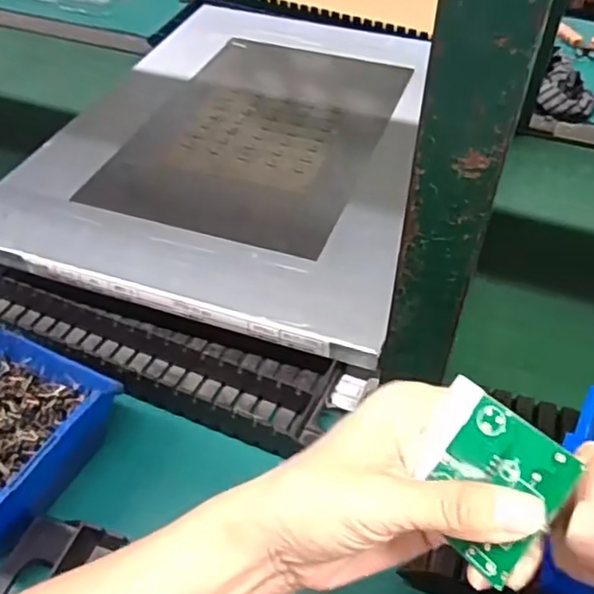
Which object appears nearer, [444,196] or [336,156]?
[444,196]

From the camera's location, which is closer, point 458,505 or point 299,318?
point 458,505

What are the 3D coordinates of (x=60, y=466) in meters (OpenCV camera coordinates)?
(-0.149, 0.107, 0.400)

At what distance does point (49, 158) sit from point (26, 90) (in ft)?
1.084

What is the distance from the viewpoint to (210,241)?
1.705ft

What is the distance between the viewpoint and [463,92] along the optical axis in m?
0.252

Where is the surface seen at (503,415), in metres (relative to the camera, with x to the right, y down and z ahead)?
(0.075, 0.043, 0.224)

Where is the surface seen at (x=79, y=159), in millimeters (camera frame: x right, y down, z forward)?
(-199, -126, 593)

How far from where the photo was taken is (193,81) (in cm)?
68.8

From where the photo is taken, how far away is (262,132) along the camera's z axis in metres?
0.623

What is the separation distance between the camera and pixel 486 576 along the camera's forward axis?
0.690 ft

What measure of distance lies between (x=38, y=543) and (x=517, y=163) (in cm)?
58.8

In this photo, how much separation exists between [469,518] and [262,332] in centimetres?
26.8

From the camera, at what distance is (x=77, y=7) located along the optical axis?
3.165 feet

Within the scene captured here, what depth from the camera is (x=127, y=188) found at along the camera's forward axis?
569 millimetres

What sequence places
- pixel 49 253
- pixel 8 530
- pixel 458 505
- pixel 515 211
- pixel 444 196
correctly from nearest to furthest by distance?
pixel 458 505
pixel 444 196
pixel 8 530
pixel 49 253
pixel 515 211

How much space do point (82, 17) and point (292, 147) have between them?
538mm

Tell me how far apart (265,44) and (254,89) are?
10.6cm

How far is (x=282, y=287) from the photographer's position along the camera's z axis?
0.473 m

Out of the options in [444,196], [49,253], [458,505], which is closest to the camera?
[458,505]

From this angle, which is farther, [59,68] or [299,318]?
[59,68]

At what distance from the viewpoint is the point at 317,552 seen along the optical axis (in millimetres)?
221

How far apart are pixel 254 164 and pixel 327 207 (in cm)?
9.4
